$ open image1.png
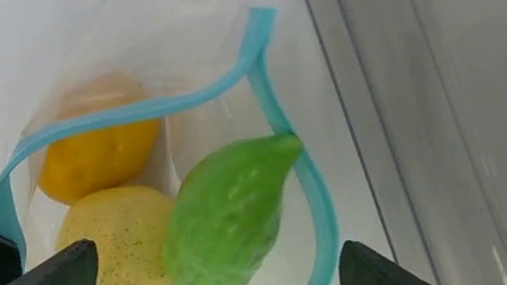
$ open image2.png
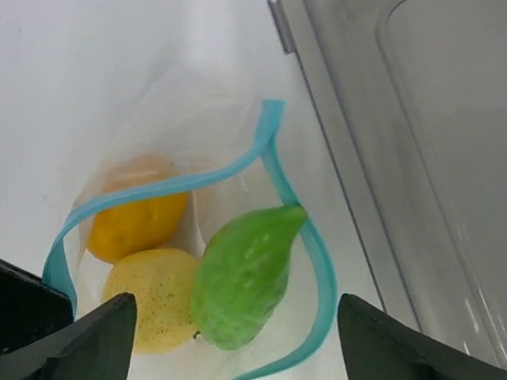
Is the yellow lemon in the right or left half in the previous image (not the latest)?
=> left
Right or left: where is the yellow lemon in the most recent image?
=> left
